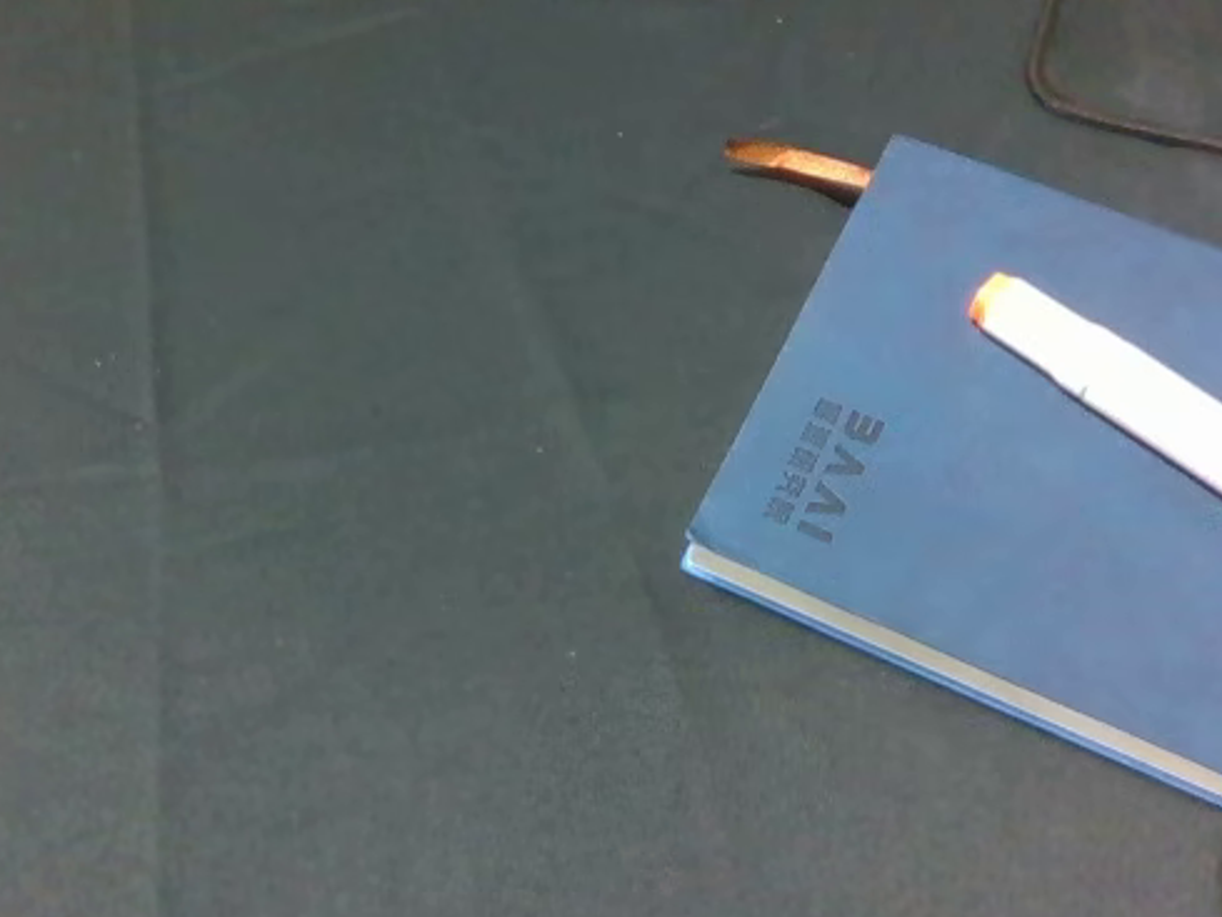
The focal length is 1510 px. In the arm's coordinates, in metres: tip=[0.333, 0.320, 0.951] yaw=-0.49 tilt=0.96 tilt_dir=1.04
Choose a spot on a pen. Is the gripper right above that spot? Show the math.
Pen: pixel (1105, 371)
Where the gripper would land: below the picture
Error right in the picture ≈ 0.153 m
Error up in the picture ≈ 0.183 m
Picture right, in the arm's axes = (cos(yaw), sin(yaw)) = (cos(-0.49), sin(-0.49)) = (0.882, -0.471)
Picture up, in the arm's axes = (-sin(yaw), cos(yaw)) = (0.471, 0.882)
Move = error right · picture right + error up · picture up = 0.153 · (0.882, -0.471) + 0.183 · (0.471, 0.882) = (0.221, 0.089) m
Target = tip + move = (0.333, 0.320) + (0.221, 0.089) = (0.554, 0.409) m
Length of the move = √(0.221² + 0.089²) = 0.238 m
Lined up (within 0.02 m)? 0.238 ≥ 0.02, so no
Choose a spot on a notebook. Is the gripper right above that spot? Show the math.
Notebook: pixel (915, 500)
Where the gripper would land: below the picture
Error right in the picture ≈ 0.104 m
Error up in the picture ≈ 0.152 m
Picture right, in the arm's axes = (cos(yaw), sin(yaw)) = (cos(-0.49), sin(-0.49)) = (0.882, -0.471)
Picture up, in the arm's axes = (-sin(yaw), cos(yaw)) = (0.471, 0.882)
Move = error right · picture right + error up · picture up = 0.104 · (0.882, -0.471) + 0.152 · (0.471, 0.882) = (0.163, 0.085) m
Target = tip + move = (0.333, 0.320) + (0.163, 0.085) = (0.496, 0.405) m
Length of the move = √(0.163² + 0.085²) = 0.184 m
Lined up (within 0.02 m)? 0.184 ≥ 0.02, so no
